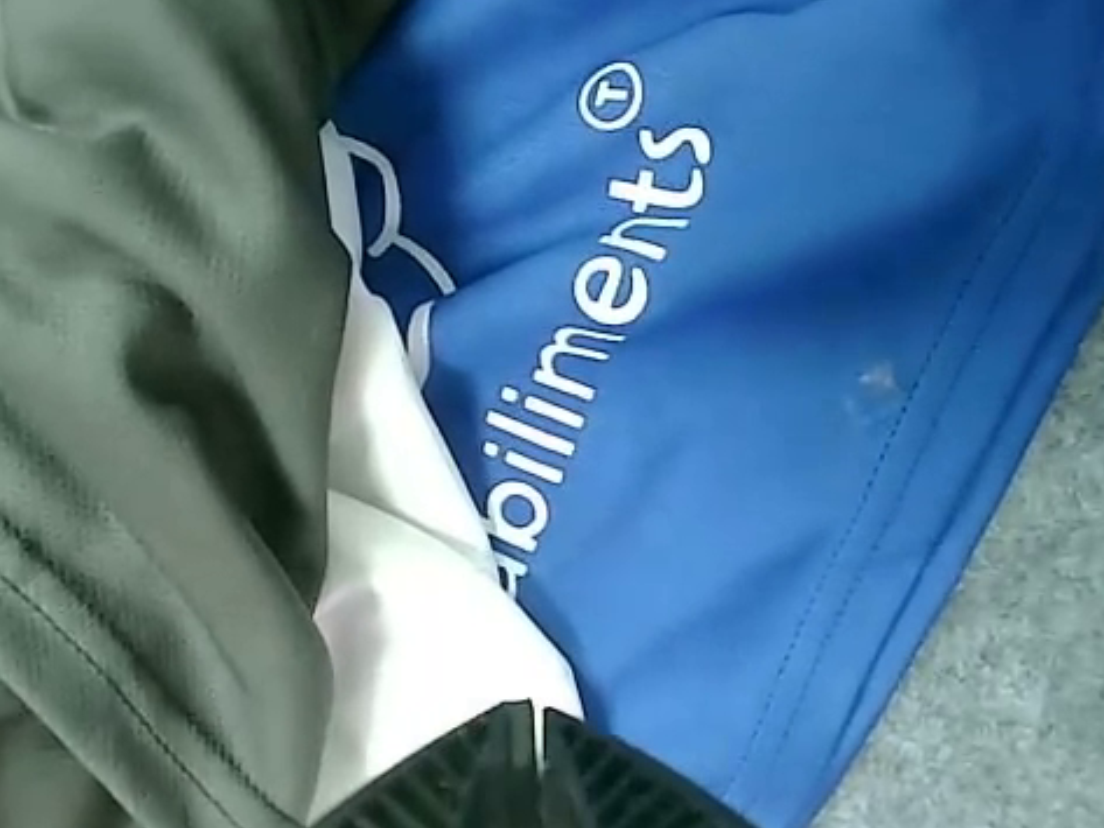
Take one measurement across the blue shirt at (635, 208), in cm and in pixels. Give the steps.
True size ≈ 14.2 cm
Edges: (369, 61), (1033, 428)
Size in the image = √((1033 − 369)² + (428 − 61)²) = 759 px
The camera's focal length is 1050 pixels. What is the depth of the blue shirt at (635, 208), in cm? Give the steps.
Depth = focal length × true size ÷ size in the image = 1050 × 14.2 ÷ 759 = 19.6 cm
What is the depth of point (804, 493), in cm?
20.6
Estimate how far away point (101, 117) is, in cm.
15.6
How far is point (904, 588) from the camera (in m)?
0.208
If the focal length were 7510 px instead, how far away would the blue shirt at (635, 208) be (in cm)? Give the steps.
Depth = focal length × true size ÷ size in the image = 7510 × 14.2 ÷ 759 = 140.5 cm
